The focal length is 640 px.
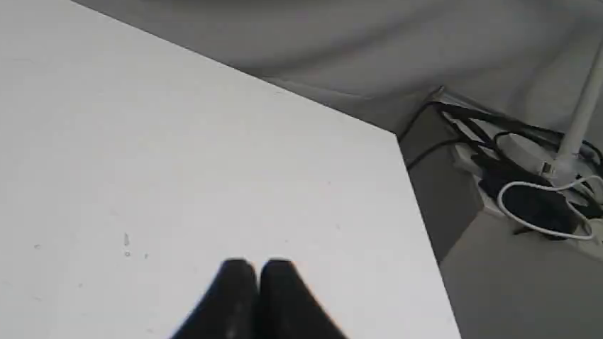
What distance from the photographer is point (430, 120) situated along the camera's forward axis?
4.333 ft

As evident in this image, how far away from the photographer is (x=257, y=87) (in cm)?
69.6

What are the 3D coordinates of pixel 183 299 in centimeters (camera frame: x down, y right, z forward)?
(8.0, -7.3, 39.5)

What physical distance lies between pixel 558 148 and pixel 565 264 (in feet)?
1.063

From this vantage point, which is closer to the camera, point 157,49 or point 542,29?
point 157,49

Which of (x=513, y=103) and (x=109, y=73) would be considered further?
(x=513, y=103)

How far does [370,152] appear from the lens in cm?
69.3

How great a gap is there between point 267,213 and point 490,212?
0.642m

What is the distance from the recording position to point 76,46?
586mm

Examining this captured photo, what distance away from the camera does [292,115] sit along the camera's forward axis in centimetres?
67.8

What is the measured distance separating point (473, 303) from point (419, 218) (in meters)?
0.593

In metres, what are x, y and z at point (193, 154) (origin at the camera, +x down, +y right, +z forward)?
(-0.013, -0.090, 0.530)

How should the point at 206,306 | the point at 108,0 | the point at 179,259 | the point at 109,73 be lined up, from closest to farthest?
the point at 206,306 < the point at 179,259 < the point at 109,73 < the point at 108,0

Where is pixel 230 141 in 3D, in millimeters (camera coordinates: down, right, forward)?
(-25, -64, 575)

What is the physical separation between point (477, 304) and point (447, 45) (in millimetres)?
508

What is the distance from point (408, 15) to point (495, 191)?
394mm

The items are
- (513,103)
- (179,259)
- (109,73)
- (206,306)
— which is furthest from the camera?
(513,103)

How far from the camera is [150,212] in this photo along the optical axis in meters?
0.444

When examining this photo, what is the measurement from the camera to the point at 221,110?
614 mm

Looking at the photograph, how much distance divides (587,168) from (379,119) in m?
0.419

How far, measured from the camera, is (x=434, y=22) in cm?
128.0

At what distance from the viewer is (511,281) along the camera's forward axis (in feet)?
3.680

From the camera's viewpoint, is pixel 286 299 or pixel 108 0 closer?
pixel 286 299
